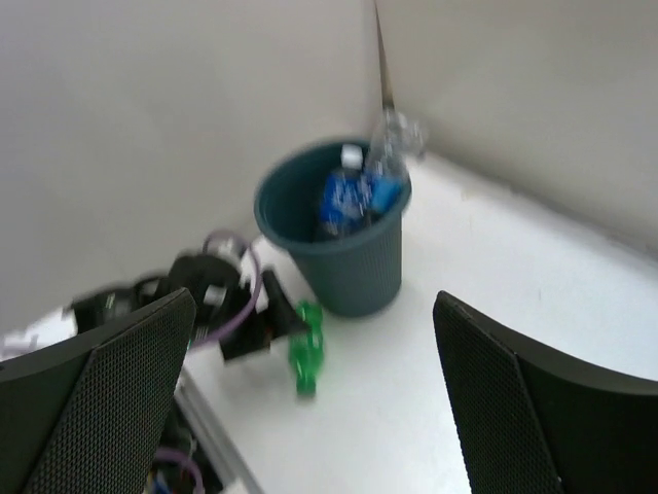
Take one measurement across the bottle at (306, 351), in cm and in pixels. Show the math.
Real size ≈ 16.1 cm
Endpoints: (306, 301), (306, 395)
Apparent size = 395 - 301 = 94 px
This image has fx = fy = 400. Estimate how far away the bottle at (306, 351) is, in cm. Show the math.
Distance = focal length × real size / apparent size = 400 × 16.1 / 94 = 68.5 cm
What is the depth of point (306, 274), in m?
0.603
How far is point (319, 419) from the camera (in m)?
0.630
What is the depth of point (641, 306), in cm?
62.4
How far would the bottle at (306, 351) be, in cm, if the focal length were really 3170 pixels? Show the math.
Distance = focal length × real size / apparent size = 3170 × 16.1 / 94 = 542.9 cm
